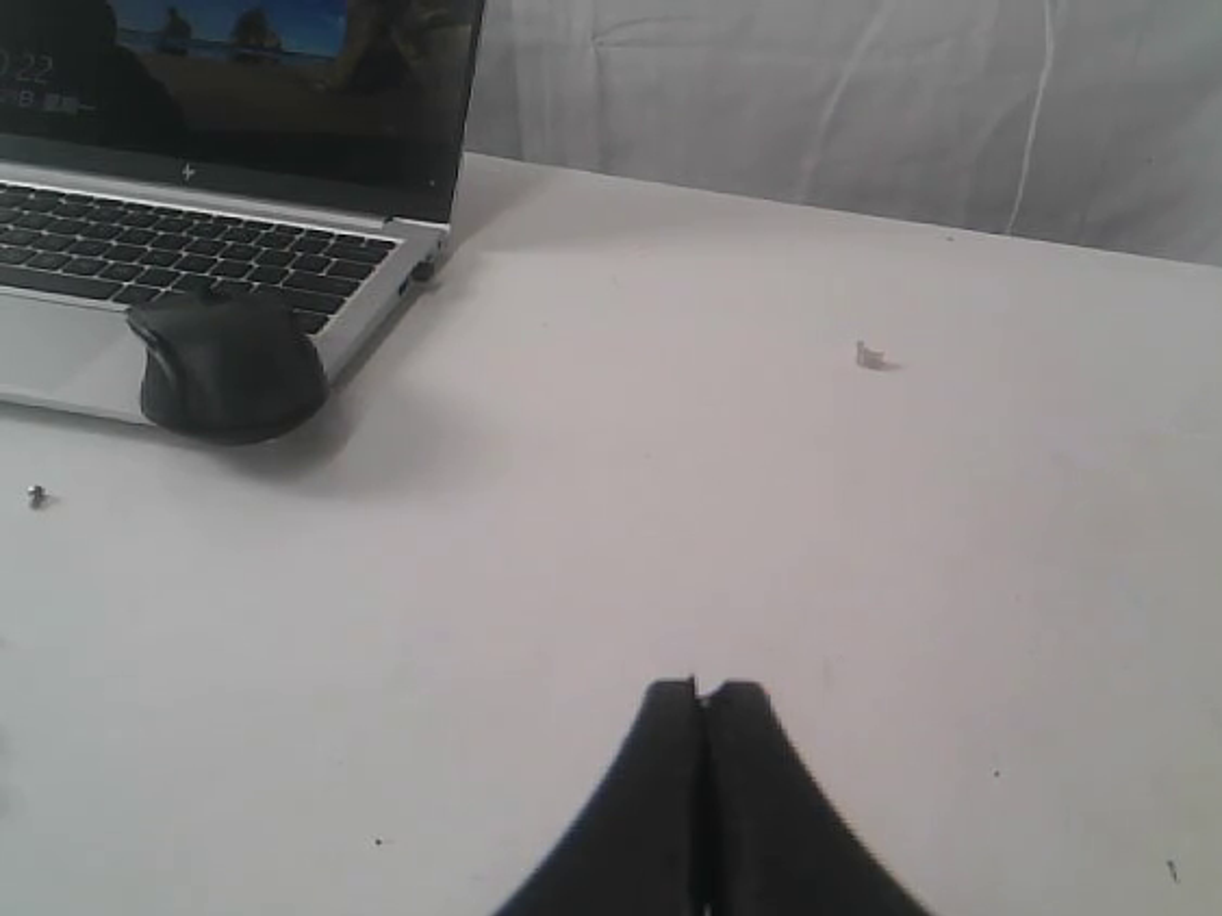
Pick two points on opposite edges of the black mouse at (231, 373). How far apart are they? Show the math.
Physical size ~ 5.9 cm
Opposite edges: (220, 295), (241, 444)
Apparent size = sqrt((241 - 220)**2 + (444 - 295)**2) = 150 px
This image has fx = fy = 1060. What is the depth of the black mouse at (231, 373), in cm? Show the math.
Distance from the camera = focal length * physical size / apparent size = 1060 * 5.9 / 150 = 41.7 cm
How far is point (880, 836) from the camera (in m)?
0.314
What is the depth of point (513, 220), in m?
0.626
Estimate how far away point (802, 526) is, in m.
0.426
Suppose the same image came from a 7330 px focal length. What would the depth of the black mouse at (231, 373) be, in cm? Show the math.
Distance from the camera = focal length * physical size / apparent size = 7330 * 5.9 / 150 = 288.3 cm
